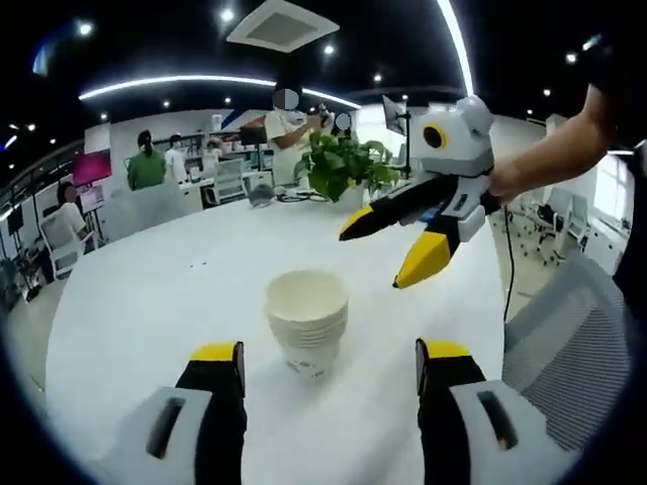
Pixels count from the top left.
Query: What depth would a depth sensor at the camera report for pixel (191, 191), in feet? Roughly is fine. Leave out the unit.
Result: 7
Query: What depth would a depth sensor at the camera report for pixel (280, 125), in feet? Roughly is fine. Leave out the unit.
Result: 5
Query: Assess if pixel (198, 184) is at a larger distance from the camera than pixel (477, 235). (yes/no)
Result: Yes.
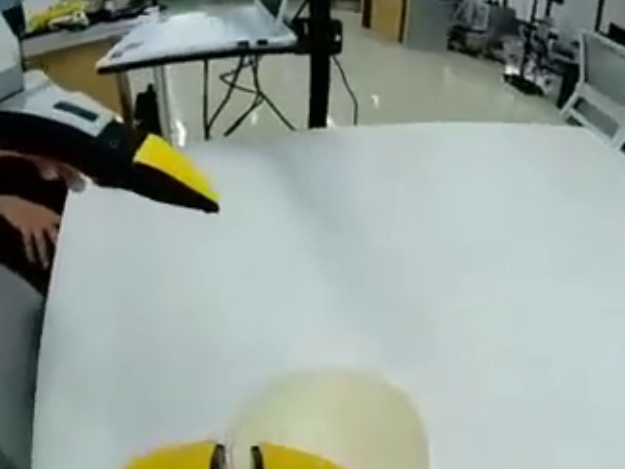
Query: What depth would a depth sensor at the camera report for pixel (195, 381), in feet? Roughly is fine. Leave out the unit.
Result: 1
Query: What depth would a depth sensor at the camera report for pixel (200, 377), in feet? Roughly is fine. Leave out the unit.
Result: 1
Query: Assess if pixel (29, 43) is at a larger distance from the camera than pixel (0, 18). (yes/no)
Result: Yes.
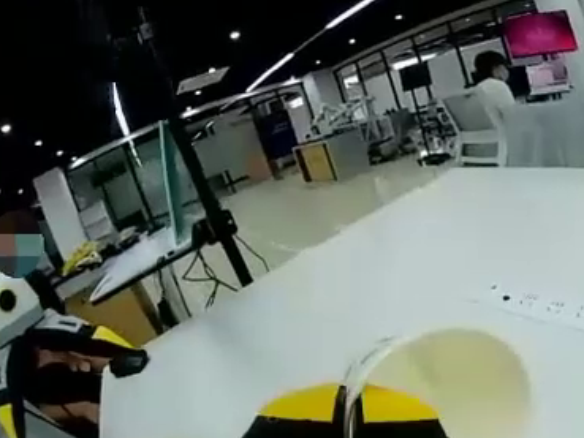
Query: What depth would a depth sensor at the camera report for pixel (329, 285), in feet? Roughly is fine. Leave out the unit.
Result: 2
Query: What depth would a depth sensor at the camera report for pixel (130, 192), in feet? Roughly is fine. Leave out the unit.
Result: 20
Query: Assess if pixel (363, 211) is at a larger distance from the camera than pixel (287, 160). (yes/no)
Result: No.
